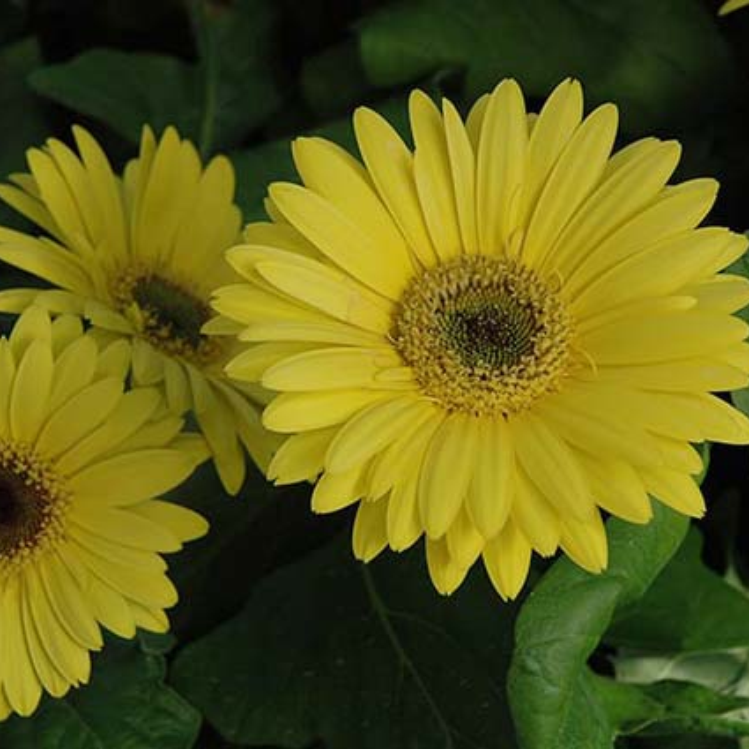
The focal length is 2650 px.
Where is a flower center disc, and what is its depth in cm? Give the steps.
Location: (483, 335)
Endpoints: (399, 307), (566, 363)
Size in pixels = sqrt((566 - 399)^2 + (363 - 307)^2) = 176 px
Actual size: about 3.1 cm
Distance from the camera = focal length * actual size / size in pixels = 2650 * 3.1 / 176 = 46.7 cm
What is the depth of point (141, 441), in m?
0.474
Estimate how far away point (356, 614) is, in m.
0.534
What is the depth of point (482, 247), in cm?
47.0
